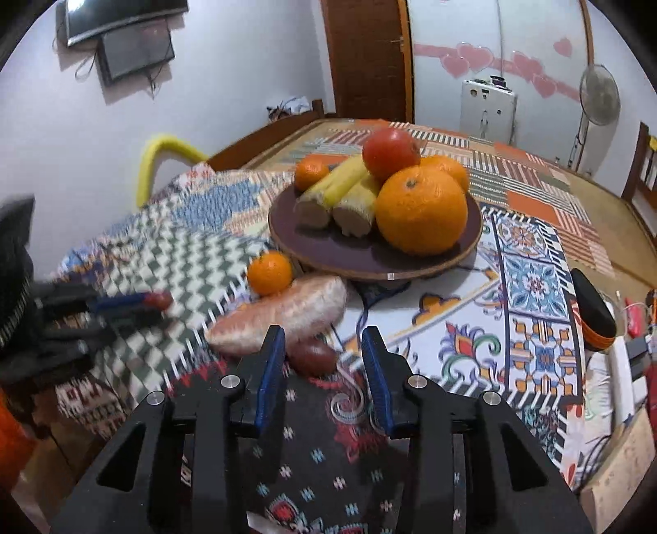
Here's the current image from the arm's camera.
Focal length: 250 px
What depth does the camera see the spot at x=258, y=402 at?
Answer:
6.7 cm
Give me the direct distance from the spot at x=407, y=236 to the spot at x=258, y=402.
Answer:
13.1 cm
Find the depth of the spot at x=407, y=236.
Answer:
15.6 cm
